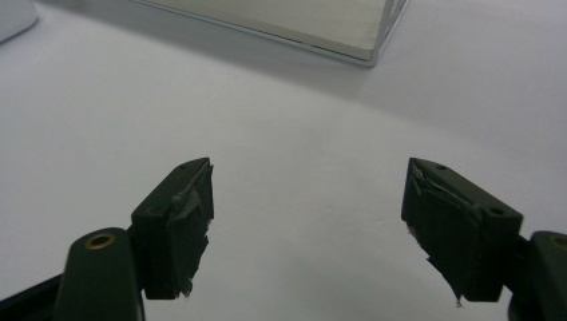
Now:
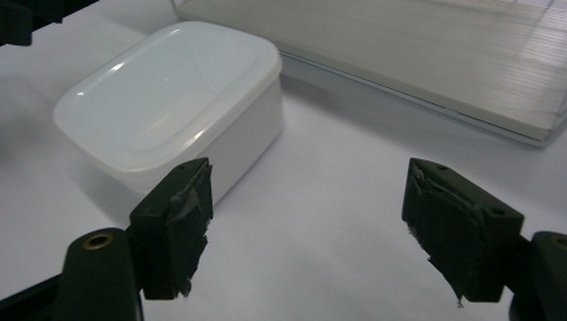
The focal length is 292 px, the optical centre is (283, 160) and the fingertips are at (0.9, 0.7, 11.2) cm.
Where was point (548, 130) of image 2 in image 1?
[370, 50]
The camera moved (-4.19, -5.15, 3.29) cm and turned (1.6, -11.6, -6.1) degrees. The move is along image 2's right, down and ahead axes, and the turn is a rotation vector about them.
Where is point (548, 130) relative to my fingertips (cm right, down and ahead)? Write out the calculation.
Match in image 1: (370, 50)
Lens distortion: small
Without the rotation = (370, 50) rotated by (-1.6, 11.6, 6.1) degrees = (450, 64)
Parallax in x = 450 - 548 = -98 px
Pixels from centre = 450 - 283 = 167 px
Depth = (focal length * move right - pixels from centre * move ahead) / parallax = (292 * (-4.19) - 167 * 3.29) / (-98) = (-1223.48 - 549.43) / (-98) = -1772.91 / (-98) = 18.1 cm
Right of the camera: about 16.7 cm
Down from the camera: about -1.9 cm
From the fingertips = (right, down, depth) - fingertips = (16.7, -1.9, 18.1) - (0.9, 0.7, 11.2) = (15.8, -2.6, 6.9) cm
Between the fingers? no
